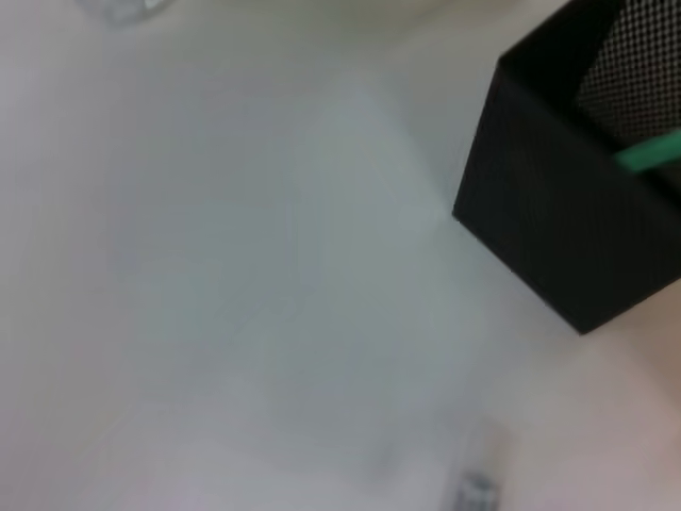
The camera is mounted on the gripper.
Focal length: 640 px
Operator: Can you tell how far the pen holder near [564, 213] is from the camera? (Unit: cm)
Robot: Depth: 19.3 centimeters.
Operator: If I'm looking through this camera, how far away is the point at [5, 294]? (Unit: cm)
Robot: It's about 26.6 centimeters away.
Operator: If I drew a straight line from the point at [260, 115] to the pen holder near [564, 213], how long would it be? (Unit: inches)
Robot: Estimated: 5.9 inches.
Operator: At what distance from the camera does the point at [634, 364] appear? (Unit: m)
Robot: It's roughly 0.246 meters from the lens.
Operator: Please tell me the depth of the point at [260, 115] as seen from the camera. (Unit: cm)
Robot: The point at [260, 115] sits about 28.7 centimeters away.
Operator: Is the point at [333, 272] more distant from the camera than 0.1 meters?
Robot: Yes
